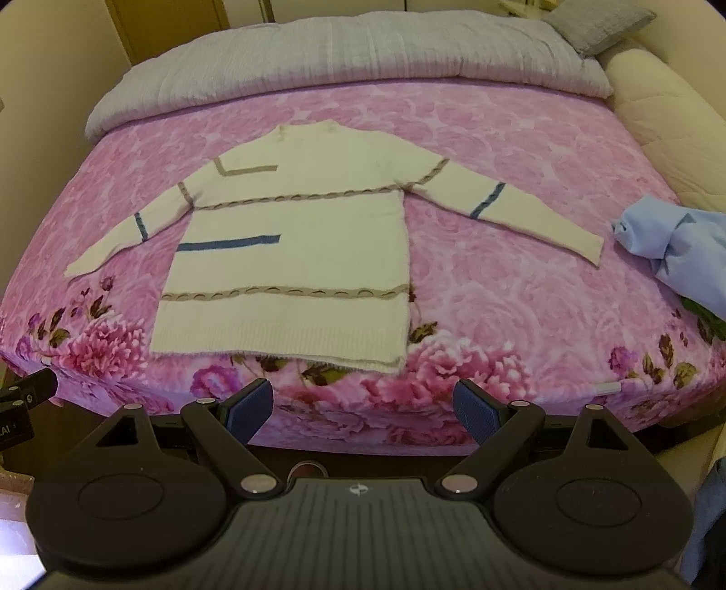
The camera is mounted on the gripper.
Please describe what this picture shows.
A cream long-sleeved sweater with brown and blue stripes lies spread out on a bed with a pink floral cover, with the dark jaws of a gripper in the foreground.
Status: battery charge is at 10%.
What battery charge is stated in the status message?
The stated battery charge is 10%.
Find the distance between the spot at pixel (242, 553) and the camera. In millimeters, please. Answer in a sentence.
The spot at pixel (242, 553) sits about 39 mm away.
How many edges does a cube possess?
A cube possesses twelve edges.
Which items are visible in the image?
Sweater, bed, floral cover, rolled bedding, cushions, blue cloth, gripper
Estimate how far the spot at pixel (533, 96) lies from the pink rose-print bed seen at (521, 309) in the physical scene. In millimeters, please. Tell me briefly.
Roughly 793 mm.
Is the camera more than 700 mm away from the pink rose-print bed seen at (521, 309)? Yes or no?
no
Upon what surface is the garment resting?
A bed with a pink floral cover
